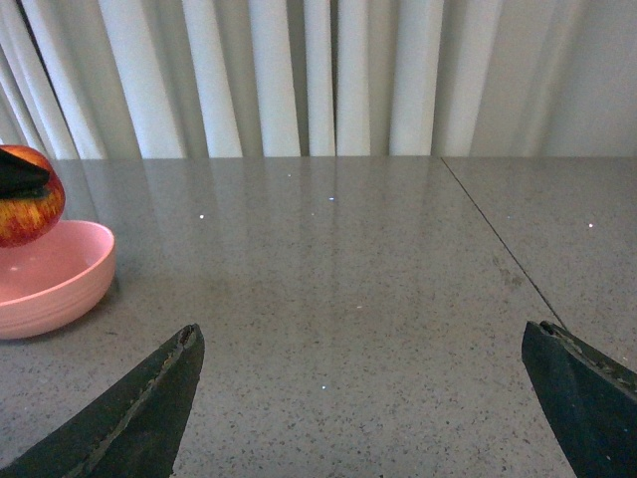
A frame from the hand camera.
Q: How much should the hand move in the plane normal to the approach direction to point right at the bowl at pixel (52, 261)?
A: left 264 millimeters and down 133 millimeters
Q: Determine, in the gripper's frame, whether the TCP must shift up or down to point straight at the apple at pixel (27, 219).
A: down
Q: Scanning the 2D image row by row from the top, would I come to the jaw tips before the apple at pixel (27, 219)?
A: no
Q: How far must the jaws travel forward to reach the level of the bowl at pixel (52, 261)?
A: 241 millimeters
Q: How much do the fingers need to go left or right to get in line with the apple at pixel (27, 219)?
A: left 179 millimeters
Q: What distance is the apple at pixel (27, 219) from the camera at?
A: 229 millimeters
